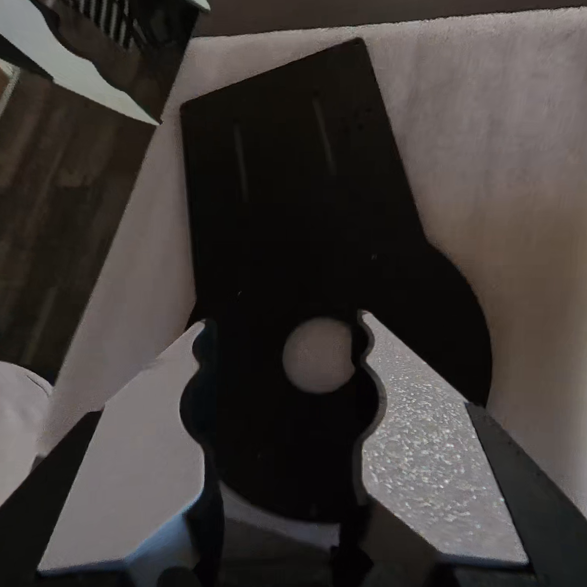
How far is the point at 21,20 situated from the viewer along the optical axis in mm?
250

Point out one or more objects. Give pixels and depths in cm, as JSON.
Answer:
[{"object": "black plate", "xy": [291, 197], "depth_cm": 25.3}]

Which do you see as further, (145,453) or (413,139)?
(413,139)

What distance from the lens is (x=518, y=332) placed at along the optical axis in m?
0.19

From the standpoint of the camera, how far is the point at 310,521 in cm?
17.3

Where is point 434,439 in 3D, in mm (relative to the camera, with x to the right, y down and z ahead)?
(29, 31, 80)

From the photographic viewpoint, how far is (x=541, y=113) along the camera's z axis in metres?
0.24

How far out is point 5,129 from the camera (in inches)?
88.66

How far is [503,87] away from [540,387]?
17.2 cm

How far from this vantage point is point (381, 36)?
291mm

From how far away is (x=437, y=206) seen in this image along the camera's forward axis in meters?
0.23

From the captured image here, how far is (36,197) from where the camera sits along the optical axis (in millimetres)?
1974

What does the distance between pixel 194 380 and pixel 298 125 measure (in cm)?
21.7

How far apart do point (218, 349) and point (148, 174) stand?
0.14 m

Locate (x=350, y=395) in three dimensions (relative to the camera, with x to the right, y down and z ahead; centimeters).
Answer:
(2.8, 5.2, 19.3)

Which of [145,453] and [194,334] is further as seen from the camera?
[194,334]

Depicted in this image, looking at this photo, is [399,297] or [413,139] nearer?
[399,297]

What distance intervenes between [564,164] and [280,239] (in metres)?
0.15
